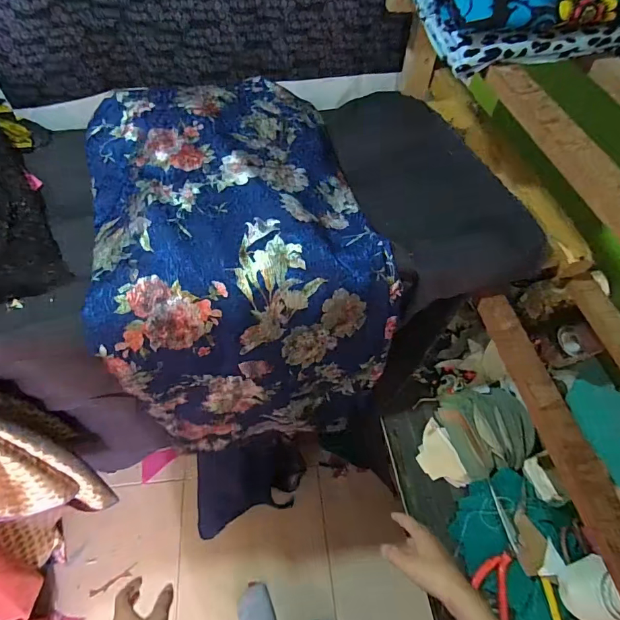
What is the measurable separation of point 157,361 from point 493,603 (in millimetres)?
564

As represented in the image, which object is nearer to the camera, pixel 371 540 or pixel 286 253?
pixel 286 253

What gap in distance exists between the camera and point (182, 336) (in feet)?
1.705

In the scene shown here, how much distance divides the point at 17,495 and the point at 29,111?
786 millimetres

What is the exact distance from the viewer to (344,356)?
0.626 metres

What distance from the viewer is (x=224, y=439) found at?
0.799 m

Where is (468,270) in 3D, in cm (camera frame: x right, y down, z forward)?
(22.3, -5.9, 59.4)

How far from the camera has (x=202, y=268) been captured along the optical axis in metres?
0.520

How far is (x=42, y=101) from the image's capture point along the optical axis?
0.832 meters

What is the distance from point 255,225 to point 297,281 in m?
0.100

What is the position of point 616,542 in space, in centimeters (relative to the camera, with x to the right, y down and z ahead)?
(30.5, 22.9, 45.2)

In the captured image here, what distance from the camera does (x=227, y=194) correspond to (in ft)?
1.906

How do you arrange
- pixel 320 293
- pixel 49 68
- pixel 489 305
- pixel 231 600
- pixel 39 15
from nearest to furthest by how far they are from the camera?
1. pixel 320 293
2. pixel 489 305
3. pixel 39 15
4. pixel 49 68
5. pixel 231 600

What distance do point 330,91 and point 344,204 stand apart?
473 mm

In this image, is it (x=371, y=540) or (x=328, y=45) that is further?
(x=371, y=540)

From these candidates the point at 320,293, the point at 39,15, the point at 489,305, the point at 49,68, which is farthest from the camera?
the point at 49,68

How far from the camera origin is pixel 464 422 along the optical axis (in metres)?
0.705

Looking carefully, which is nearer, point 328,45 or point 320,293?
point 320,293

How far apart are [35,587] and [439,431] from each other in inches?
36.35

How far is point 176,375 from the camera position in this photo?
0.568 meters

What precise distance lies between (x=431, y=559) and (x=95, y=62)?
3.429 ft

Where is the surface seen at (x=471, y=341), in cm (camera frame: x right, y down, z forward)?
(29.6, 5.4, 78.5)

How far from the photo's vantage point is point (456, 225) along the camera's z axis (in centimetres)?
59.5
